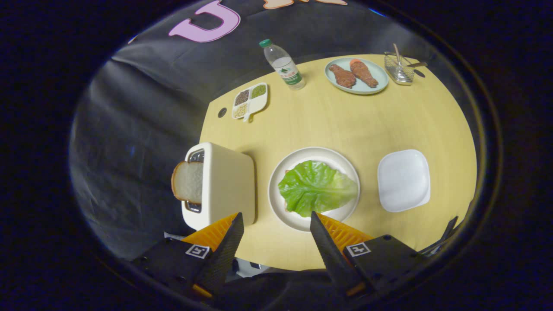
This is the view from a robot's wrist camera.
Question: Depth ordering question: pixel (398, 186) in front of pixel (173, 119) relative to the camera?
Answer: yes

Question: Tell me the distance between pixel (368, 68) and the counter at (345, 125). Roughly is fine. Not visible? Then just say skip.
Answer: 29 cm

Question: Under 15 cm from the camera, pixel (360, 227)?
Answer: no

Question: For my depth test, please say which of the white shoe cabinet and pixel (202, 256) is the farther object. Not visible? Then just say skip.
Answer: skip

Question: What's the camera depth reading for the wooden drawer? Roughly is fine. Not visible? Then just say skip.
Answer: skip

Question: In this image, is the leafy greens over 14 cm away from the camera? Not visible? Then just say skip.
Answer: yes

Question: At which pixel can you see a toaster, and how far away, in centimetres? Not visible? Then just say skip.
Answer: (227, 185), 28 cm

